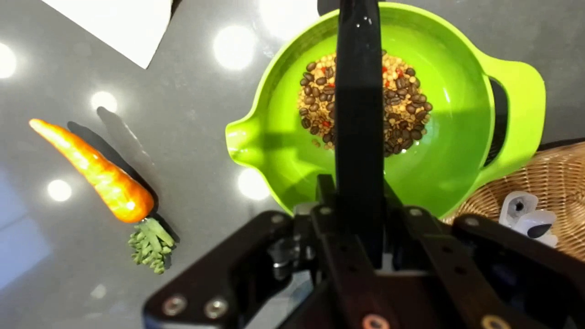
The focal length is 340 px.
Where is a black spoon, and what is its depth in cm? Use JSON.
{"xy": [360, 114], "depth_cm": 13.8}
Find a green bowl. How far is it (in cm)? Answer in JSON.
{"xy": [456, 150], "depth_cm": 28.7}
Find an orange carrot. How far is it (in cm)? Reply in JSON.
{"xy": [110, 180], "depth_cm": 34.1}
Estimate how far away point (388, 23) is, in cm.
26.3
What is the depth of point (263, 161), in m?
0.300
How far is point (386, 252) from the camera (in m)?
0.144
